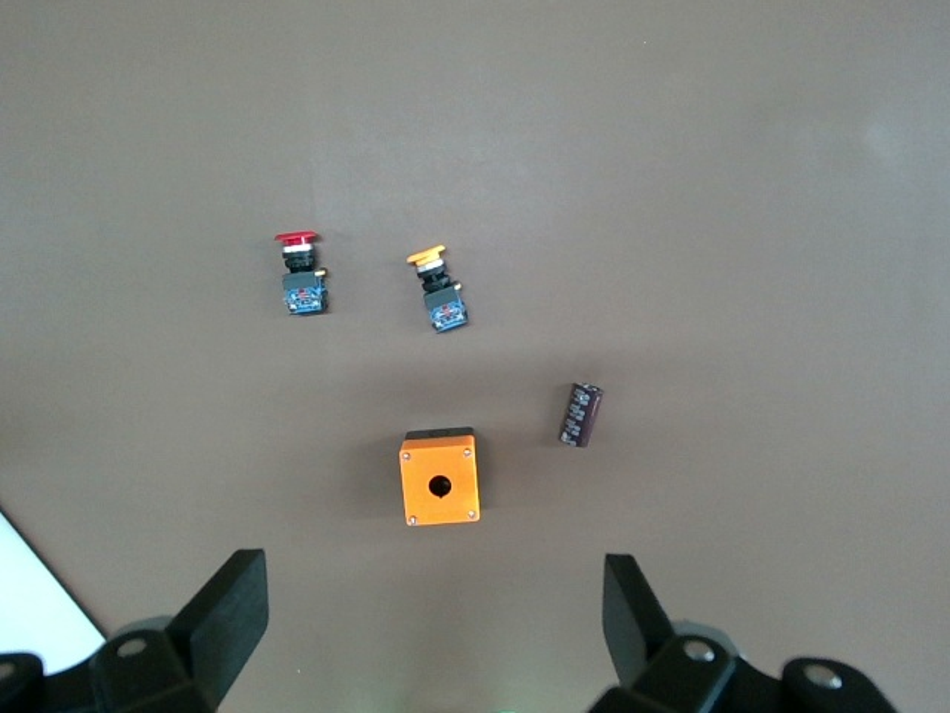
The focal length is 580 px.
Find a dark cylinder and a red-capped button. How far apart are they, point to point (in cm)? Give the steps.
Dark cylinder: at (579, 415), depth ≈ 58.4 cm
Red-capped button: at (300, 274), depth ≈ 55.1 cm
Gap across the image ≈ 30.6 cm
Depth gap = 58.4 - 55.1 = 3.3 cm
Straight-line distance = √(gap across the image² + depth gap²) = √(30.6² + 3.3²) = 30.8 cm
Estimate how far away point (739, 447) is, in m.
0.621
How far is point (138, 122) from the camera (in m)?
0.547
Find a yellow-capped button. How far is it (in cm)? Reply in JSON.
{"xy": [438, 290], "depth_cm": 56.0}
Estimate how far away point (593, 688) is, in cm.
67.1
